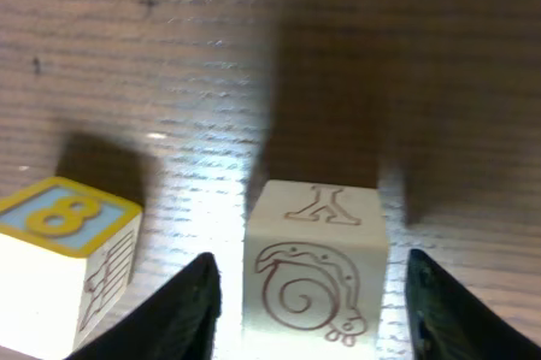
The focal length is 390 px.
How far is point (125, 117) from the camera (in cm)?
10.8
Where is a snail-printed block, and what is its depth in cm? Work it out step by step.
Position in the image: (315, 258)
Opposite edges: (244, 268), (384, 278)
Apparent size = sqrt((384 - 244)^2 + (278 - 268)^2) = 140 px
Real size ≈ 3.1 cm
Depth = focal length * real size / apparent size = 390 * 3.1 / 140 = 8.6 cm
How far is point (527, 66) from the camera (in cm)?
9.5
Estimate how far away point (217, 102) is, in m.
0.105
